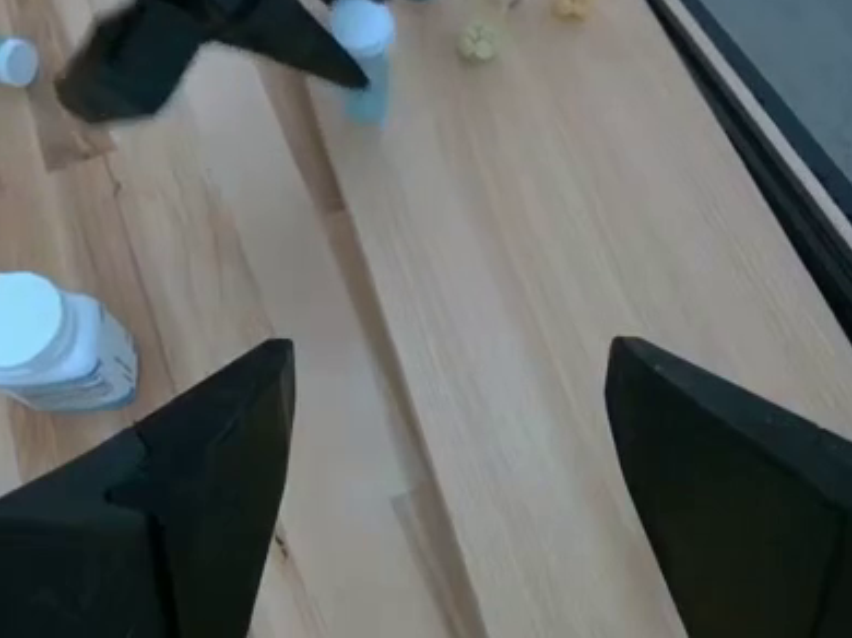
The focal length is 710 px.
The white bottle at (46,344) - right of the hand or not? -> no
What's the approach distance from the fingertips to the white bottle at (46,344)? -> ~0.143m
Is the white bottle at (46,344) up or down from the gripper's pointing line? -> down
